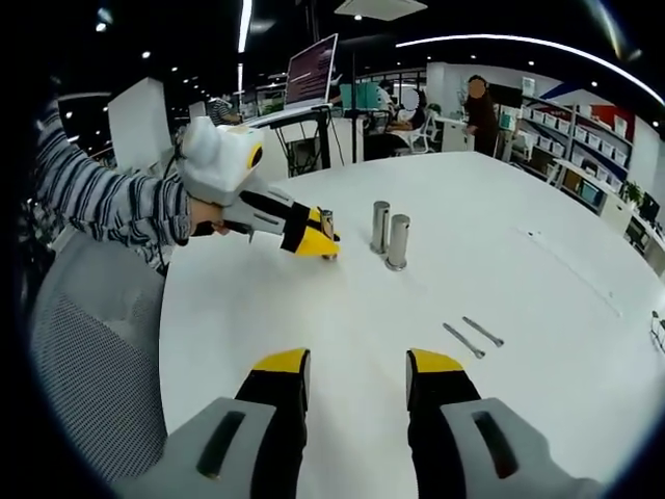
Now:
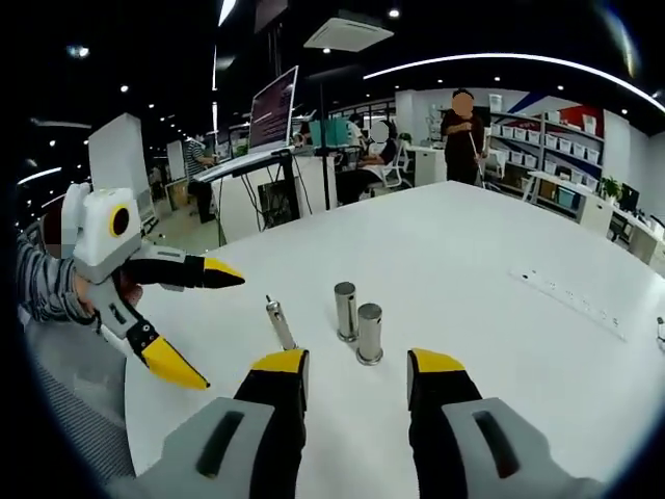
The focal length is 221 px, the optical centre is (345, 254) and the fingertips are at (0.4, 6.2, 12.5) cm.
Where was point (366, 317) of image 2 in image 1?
[397, 221]
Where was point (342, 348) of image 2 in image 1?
[373, 258]
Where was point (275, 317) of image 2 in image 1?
[325, 222]
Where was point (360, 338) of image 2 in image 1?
[389, 249]
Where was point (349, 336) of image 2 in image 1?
[380, 249]
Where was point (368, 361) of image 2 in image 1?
[395, 266]
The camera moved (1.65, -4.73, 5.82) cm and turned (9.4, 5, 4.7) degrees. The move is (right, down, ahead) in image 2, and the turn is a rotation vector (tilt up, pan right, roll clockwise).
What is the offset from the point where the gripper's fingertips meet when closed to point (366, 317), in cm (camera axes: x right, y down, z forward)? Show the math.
Match in image 1: (397, 221)
Lens distortion: small
Corrected for the turn = (397, 221) rotated by (-9.4, -5, -4.7) degrees = (375, 254)
Parallax in y = 254 - 317 = -63 px
Pixels from centre = 254 - 254 = 0 px
Depth = (focal length * move down - pixels from centre * move ahead) / parallax = (221 * (-4.73) - 0 * 5.82) / (-63) = (-1045.33 - 0) / (-63) = -1045.33 / (-63) = 16.6 cm
Right of the camera ~ 1.6 cm
Down from the camera ~ 5.0 cm
From the fingertips = (right, down, depth) - fingertips = (1.6, 5.0, 16.6) - (0.4, 6.2, 12.5) = (1.2, -1.2, 4.1) cm
Would the fingertips close on that exact spot? no
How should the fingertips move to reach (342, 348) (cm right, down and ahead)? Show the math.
Match in image 1: (373, 258)
Lens distortion: too large to triangulate
Depth by eye ~ 21.1 cm
Right of the camera ~ -0.3 cm
Down from the camera ~ 9.6 cm
From the fingertips = (right, down, depth) - fingertips = (-0.3, 9.6, 21.1) - (0.4, 6.2, 12.5) = (-0.7, 3.4, 8.6) cm
Would the fingertips close on that exact spot? no
